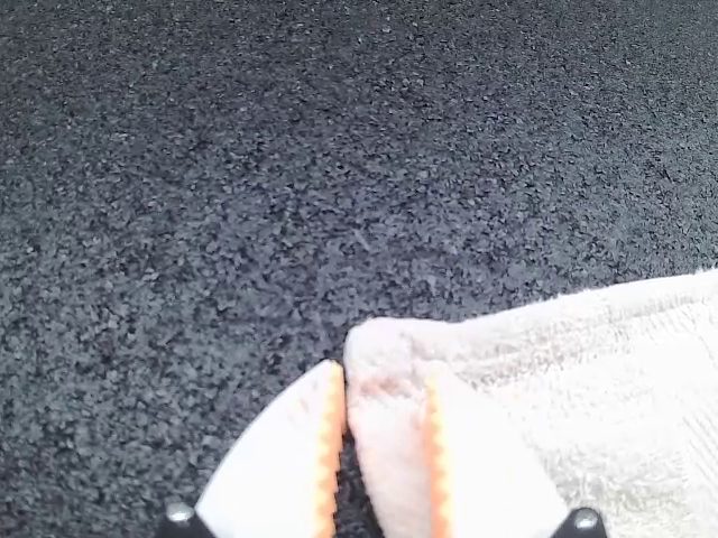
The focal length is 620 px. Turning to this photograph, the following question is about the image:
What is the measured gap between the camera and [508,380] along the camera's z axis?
0.375 feet

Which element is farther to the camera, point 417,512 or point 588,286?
point 588,286

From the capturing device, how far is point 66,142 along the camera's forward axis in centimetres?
13.1

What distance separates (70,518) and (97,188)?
0.244ft

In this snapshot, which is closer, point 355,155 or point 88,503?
point 88,503

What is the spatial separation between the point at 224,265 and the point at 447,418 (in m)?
0.054

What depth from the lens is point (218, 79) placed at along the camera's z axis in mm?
148

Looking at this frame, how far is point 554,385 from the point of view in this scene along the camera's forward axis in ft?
0.376

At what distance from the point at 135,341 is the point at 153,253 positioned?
0.065 ft

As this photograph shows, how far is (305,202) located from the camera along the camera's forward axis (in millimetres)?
133

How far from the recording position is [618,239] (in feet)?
0.471

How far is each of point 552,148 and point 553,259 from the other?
0.035 meters

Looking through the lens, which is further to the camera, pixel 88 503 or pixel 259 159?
pixel 259 159

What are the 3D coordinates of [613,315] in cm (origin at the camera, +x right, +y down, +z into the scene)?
(4.7, 0.8, 12.3)

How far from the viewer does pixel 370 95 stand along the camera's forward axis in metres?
0.152

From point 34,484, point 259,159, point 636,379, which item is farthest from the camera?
point 259,159

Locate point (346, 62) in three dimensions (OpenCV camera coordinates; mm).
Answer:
(-12, -59, 157)

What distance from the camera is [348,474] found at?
0.103 meters

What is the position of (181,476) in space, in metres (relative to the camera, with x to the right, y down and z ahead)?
(-0.038, 0.035, 0.100)

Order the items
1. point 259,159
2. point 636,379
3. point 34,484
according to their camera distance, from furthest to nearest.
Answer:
point 259,159 → point 636,379 → point 34,484

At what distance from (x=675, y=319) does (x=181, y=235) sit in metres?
0.110

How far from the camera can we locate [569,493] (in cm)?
10.4

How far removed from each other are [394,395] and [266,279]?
0.115 feet
